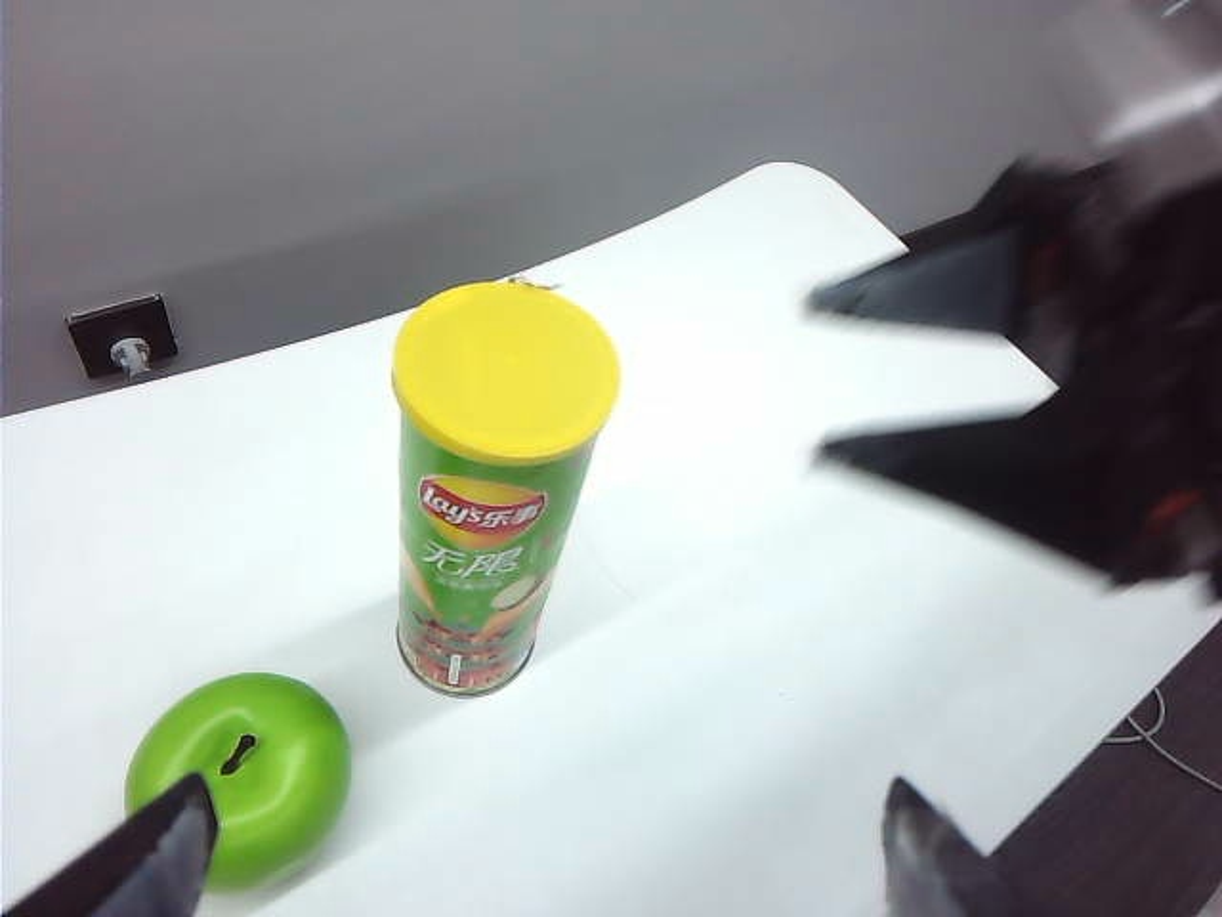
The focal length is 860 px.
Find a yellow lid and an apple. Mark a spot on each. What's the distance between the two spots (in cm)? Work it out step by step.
Yellow lid: pixel (506, 371), depth ≈ 26.9 cm
Apple: pixel (260, 734), depth ≈ 32.8 cm
Offset across the image ≈ 16.5 cm
Depth offset = 32.8 - 26.9 = 5.9 cm
Straight-line distance = √(offset across the image² + depth offset²) = √(16.5² + 5.9²) = 17.5 cm
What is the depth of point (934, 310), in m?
0.273
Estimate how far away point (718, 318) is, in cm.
60.4
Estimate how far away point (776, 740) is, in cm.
43.4
